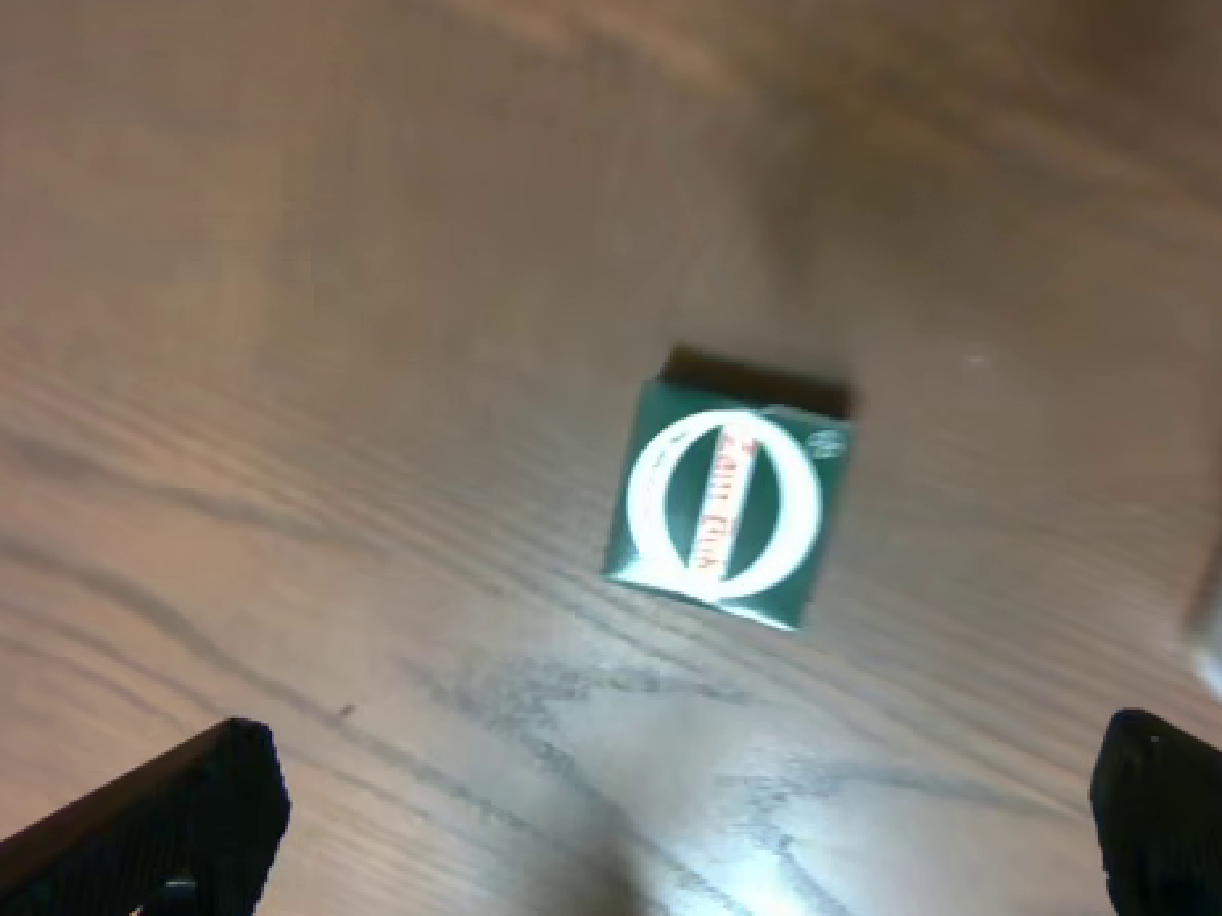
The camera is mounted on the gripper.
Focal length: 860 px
How far does the camera sit from the small green Zam-Buk box at (732, 460)? Roughly is fine. Answer: 10 inches
